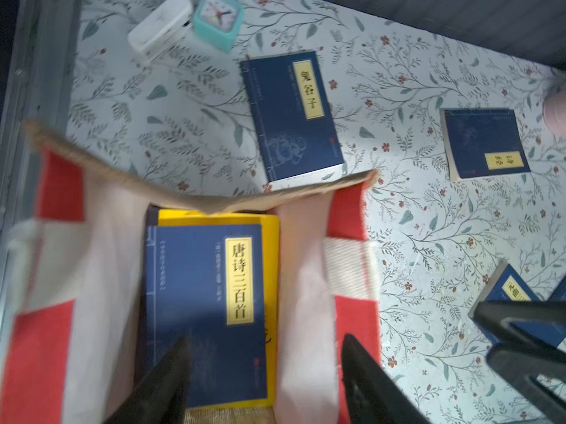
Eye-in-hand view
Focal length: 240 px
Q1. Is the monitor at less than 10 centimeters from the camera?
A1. Monitor not visible

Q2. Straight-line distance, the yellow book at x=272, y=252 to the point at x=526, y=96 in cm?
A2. About 67.9 centimeters

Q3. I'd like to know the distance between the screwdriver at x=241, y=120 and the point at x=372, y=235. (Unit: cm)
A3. No screwdriver visible

